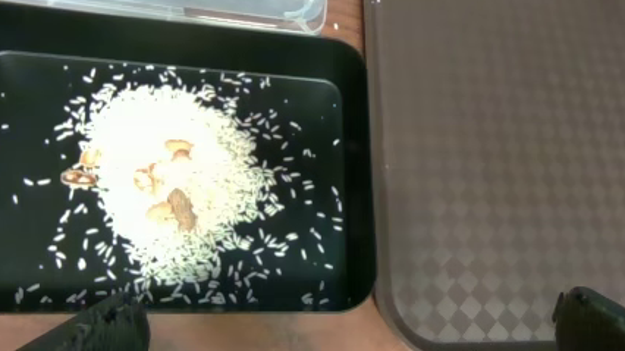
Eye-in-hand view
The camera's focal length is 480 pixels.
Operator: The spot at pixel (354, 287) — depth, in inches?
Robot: 12.0 in
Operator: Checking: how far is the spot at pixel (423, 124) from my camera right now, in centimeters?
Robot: 36.6 cm
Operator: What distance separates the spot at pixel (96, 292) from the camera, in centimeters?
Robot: 29.1 cm
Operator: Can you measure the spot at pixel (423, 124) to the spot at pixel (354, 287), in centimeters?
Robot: 14.0 cm
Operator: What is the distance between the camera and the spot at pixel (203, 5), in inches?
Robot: 14.2 in
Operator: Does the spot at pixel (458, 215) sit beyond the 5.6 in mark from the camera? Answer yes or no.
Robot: yes
